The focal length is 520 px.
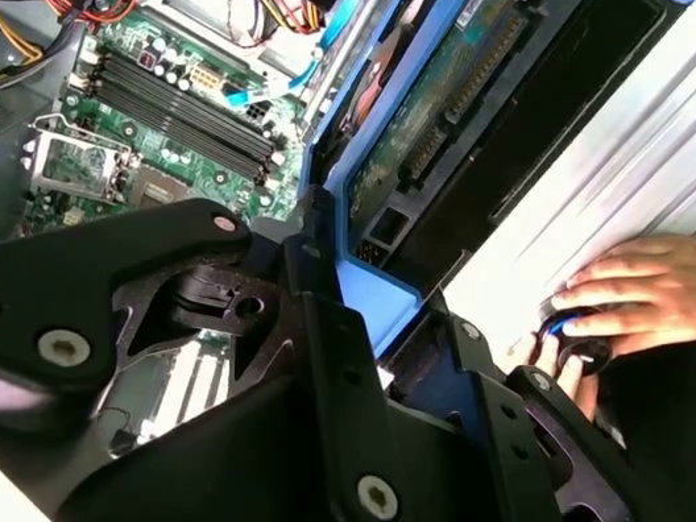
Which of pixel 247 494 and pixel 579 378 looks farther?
pixel 579 378

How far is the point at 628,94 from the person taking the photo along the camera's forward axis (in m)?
0.40

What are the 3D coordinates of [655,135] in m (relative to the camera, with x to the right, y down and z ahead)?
(0.239, -0.098, 0.415)

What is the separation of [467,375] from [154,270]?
2.47 inches

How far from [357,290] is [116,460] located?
0.255ft

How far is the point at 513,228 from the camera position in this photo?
0.46 meters

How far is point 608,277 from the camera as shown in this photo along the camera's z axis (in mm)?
452

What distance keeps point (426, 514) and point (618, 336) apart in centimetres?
46.2

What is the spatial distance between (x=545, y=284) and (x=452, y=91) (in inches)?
15.88

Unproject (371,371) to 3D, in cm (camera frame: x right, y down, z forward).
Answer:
(0.4, 1.8, 8.5)

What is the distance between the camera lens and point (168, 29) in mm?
355

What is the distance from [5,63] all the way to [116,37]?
9.0cm

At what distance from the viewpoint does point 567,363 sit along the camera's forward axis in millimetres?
476

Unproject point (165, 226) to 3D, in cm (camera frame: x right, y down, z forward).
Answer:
(-3.4, -0.7, 9.7)

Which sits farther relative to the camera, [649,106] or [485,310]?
[485,310]

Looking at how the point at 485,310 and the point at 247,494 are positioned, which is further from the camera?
the point at 485,310

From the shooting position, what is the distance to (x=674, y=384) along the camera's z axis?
0.56 m

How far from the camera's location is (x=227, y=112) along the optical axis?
0.38 metres

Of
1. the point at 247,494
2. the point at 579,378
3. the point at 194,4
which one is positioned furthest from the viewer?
the point at 579,378

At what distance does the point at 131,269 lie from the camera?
8.3 cm

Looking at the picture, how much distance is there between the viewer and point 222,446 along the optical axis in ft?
0.22

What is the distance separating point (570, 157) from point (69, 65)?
385mm

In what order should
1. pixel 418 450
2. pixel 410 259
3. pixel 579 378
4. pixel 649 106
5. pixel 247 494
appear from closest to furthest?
pixel 247 494, pixel 418 450, pixel 410 259, pixel 649 106, pixel 579 378
